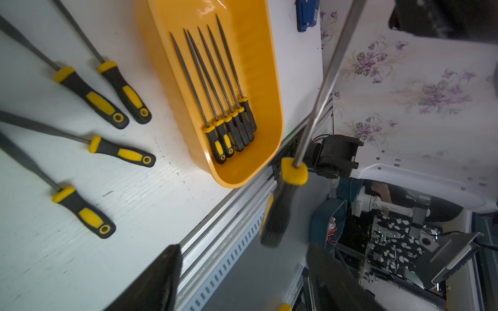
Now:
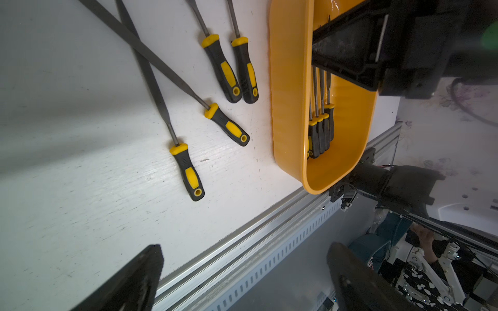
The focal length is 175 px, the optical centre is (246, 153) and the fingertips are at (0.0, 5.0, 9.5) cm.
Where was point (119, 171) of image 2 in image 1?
out of view
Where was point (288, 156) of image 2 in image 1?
[202, 163]
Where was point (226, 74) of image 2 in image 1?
[97, 104]
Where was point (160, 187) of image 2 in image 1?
[57, 238]
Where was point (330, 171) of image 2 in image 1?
[254, 161]
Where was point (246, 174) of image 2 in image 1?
[168, 190]
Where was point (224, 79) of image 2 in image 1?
[98, 109]
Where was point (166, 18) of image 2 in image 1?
out of view
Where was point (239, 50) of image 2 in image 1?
[107, 75]
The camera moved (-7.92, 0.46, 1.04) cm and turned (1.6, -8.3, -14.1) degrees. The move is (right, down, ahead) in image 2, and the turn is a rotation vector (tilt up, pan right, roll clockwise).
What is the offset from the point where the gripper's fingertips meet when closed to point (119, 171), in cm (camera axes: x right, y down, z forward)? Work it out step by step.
Match in image 1: out of view, so can't triangulate
Estimated depth ≈ 15.0 cm
Right of the camera = (x − centre x) × depth / focal length = (119 − 246) × 15.0 / 175 = -10.9 cm
Down from the camera = (y − centre y) × depth / focal length = (171 − 153) × 15.0 / 175 = 1.5 cm
Offset = (right, down, depth) − fingertips = (-10.9, 1.5, 15.0) − (0.0, 5.0, 9.5) = (-10.9, -3.5, 5.5) cm
Would closing now pinch that exact spot? no
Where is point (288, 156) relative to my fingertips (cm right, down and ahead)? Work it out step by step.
Match in image 1: (202, 163)
Lens distortion: small
Corrected for the turn = (202, 163) rotated by (-1.6, 8.3, 14.1) degrees = (226, 160)
Disparity in x = 226 − 288 = -62 px
Pixels from centre = 226 − 246 = -20 px
Depth = (focal length × move right − pixels from centre × move ahead) / disparity = (175 × (-7.92) − (-20) × 1.04) / (-62) = (-1386 − (-20.8)) / (-62) = -1365.2 / (-62) = 22.0 cm
Right of the camera = (x − centre x) × depth / focal length = (288 − 246) × 22.0 / 175 = 5.3 cm
Down from the camera = (y − centre y) × depth / focal length = (156 − 153) × 22.0 / 175 = 0.4 cm
Offset = (right, down, depth) − fingertips = (5.3, 0.4, 22.0) − (0.0, 5.0, 9.5) = (5.3, -4.6, 12.5) cm
Would closing now pinch that exact spot? no
